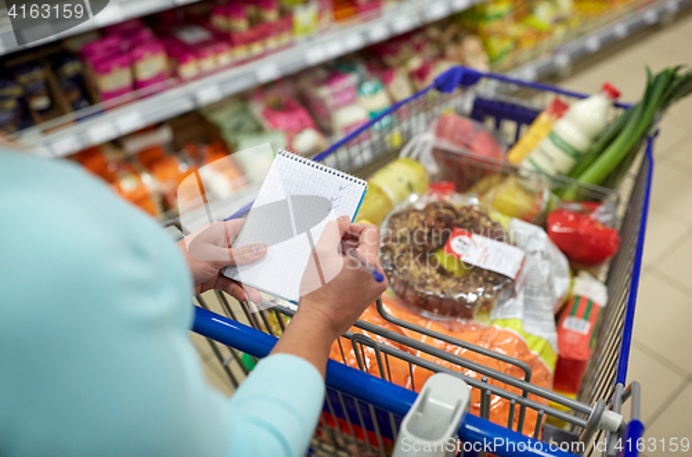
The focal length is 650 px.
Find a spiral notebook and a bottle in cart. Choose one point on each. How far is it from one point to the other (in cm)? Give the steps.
Spiral notebook: pixel (294, 220), depth: about 75.9 cm
Bottle in cart: pixel (572, 133), depth: about 114.6 cm
Gap across the image: about 48.9 cm
Depth gap = 114.6 - 75.9 = 38.7 cm
Total distance = sqrt(gap across the image^2 + depth gap^2) = sqrt(48.9^2 + 38.7^2) = 62.4 cm
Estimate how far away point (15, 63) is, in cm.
138.3
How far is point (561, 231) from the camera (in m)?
1.048
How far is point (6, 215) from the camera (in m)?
0.448
